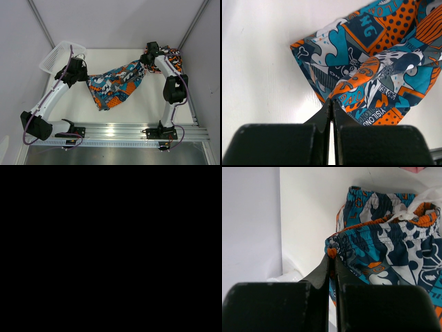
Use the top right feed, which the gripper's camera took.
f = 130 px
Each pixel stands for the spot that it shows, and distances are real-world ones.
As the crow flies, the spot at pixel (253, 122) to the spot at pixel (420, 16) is 48.3 cm.
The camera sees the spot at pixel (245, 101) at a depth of 31.2 cm.
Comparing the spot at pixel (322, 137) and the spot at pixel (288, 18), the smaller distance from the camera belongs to the spot at pixel (322, 137).
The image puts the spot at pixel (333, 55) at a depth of 32.4 cm.
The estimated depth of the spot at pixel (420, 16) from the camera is 33.0 cm.
